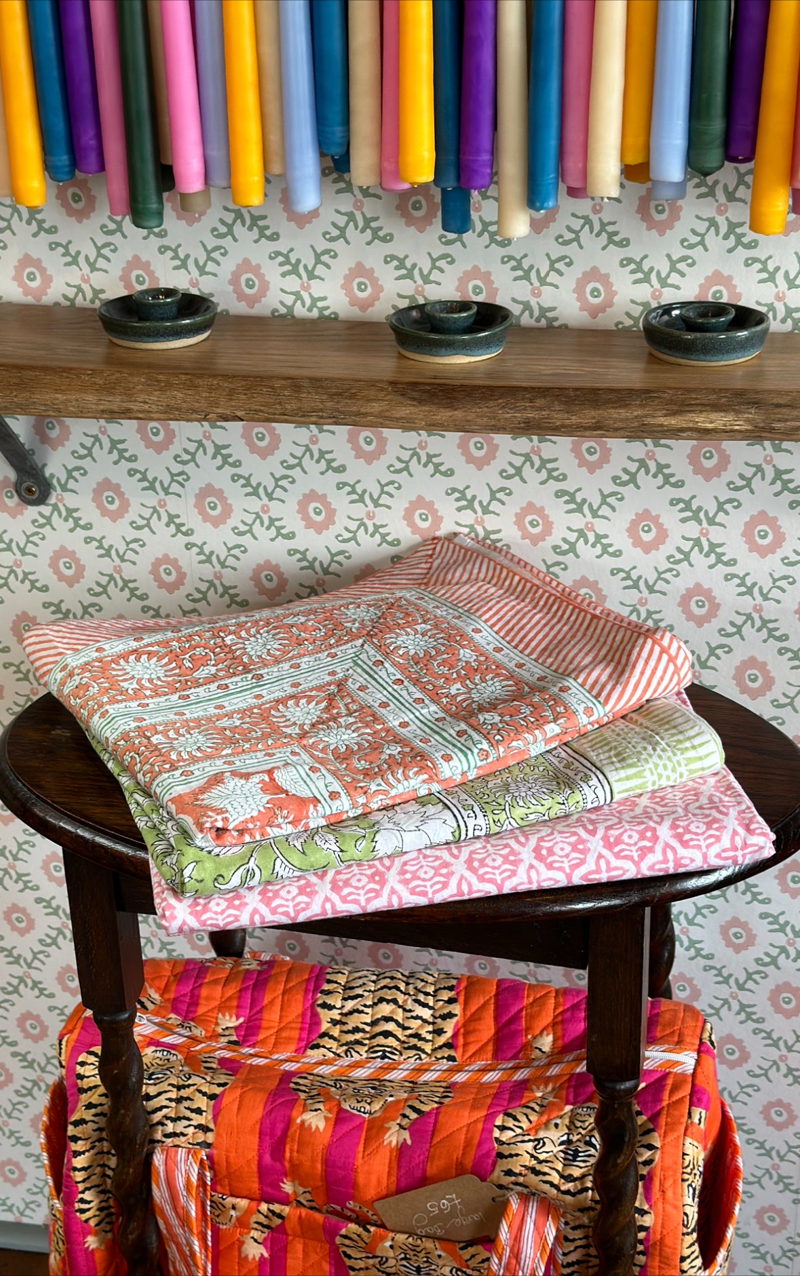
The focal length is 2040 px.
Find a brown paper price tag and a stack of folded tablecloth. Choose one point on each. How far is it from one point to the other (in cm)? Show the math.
Brown paper price tag: at (447, 1210), depth: about 144.3 cm
Stack of folded tablecloth: at (402, 741), depth: about 129.3 cm
Offset in the image plane: about 34.0 cm
Depth offset = 144.3 - 129.3 = 15.0 cm
Straight-line distance = sqrt(offset in the image plane^2 + depth offset^2) = sqrt(34.0^2 + 15.0^2) = 37.2 cm
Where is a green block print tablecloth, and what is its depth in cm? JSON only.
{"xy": [452, 810], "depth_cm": 125.8}
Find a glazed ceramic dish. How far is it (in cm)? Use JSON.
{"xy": [450, 331], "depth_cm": 139.2}
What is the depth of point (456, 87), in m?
1.35
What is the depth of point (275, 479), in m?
1.56
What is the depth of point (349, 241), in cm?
147.2
